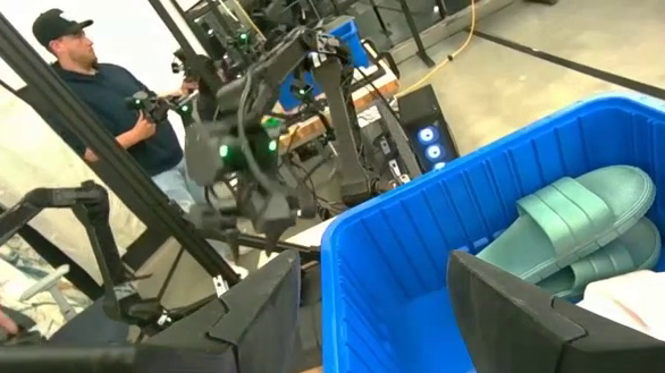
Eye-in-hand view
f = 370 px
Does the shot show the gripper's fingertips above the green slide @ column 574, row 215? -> no
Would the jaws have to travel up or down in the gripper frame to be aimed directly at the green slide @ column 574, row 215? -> down
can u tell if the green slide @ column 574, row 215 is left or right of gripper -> right
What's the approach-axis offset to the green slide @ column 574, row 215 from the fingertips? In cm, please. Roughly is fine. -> ~31 cm
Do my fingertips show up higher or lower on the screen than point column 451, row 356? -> higher
